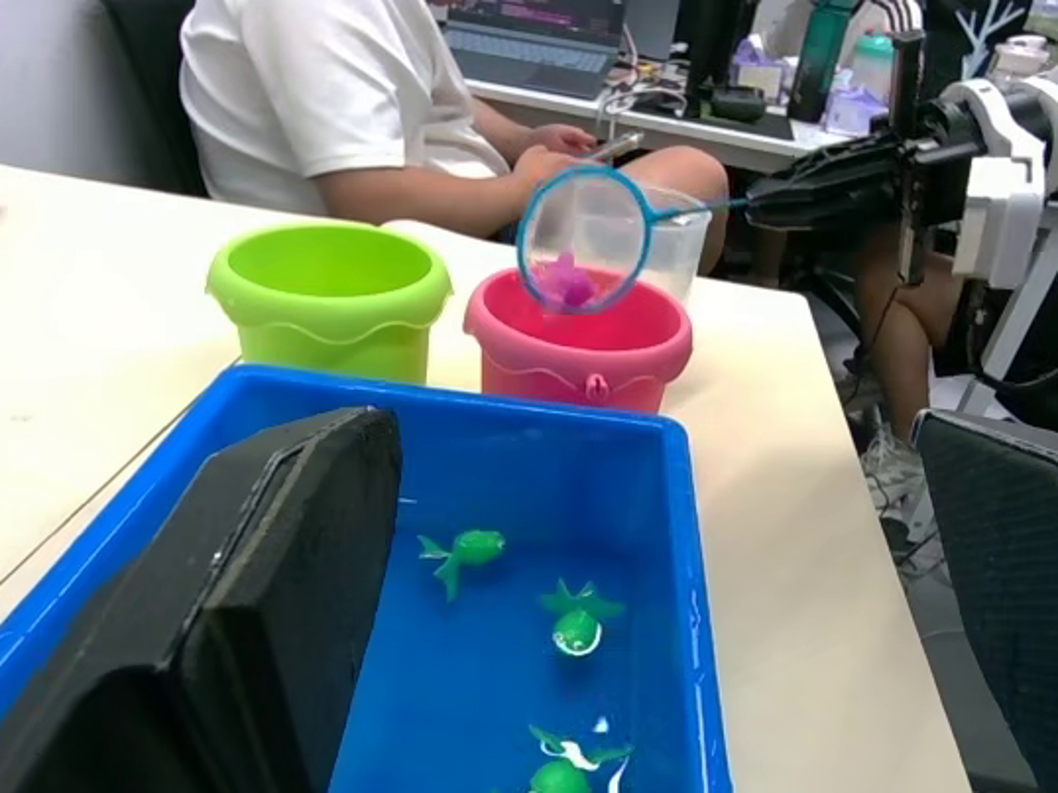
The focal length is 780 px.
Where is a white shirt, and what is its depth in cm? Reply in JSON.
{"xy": [352, 93], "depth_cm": 78.8}
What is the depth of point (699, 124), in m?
1.142
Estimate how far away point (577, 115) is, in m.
1.138
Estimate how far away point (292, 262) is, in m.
0.418
